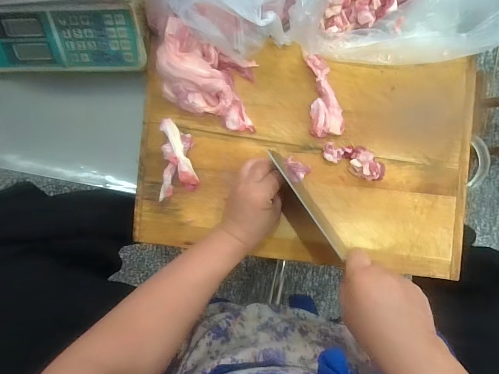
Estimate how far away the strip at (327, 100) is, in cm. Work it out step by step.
Edge pixels: (315, 54), (323, 137)
Real size ≈ 11.9 cm
Size in the image = √((323 - 315)² + (137 - 54)²) = 83 px
Focal length ≈ 300 px
Distance from the camera = focal length · real size / size in the image = 300 · 11.9 / 83 = 43.0 cm
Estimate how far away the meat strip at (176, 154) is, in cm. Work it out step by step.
Edge pixels: (169, 118), (168, 197)
Real size ≈ 11.8 cm
Size in the image = √((169 - 168)² + (197 - 118)²) = 79 px
Distance from the camera = focal length · real size / size in the image = 300 · 11.8 / 79 = 44.8 cm
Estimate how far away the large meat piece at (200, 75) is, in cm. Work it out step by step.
Edge pixels: (169, 17), (254, 131)
Real size ≈ 20.3 cm
Size in the image = √((254 - 169)² + (131 - 17)²) = 142 px
Distance from the camera = focal length · real size / size in the image = 300 · 20.3 / 142 = 42.9 cm
